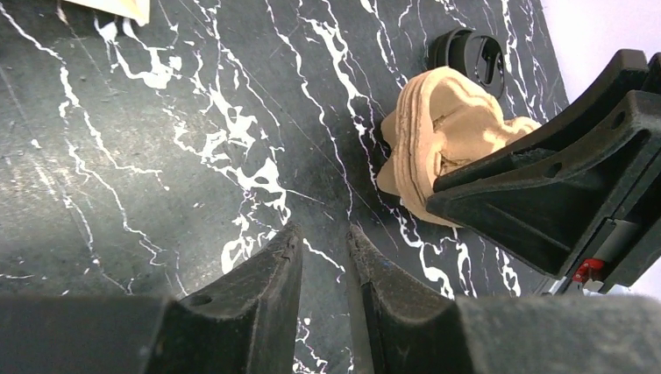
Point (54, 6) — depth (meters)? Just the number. 0.176
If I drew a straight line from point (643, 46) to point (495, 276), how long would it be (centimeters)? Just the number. 38.1
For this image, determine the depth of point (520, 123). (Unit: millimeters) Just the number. 288
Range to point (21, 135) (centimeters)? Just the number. 16.4
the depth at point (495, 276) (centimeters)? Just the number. 38.2
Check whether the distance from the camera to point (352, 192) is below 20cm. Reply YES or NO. NO
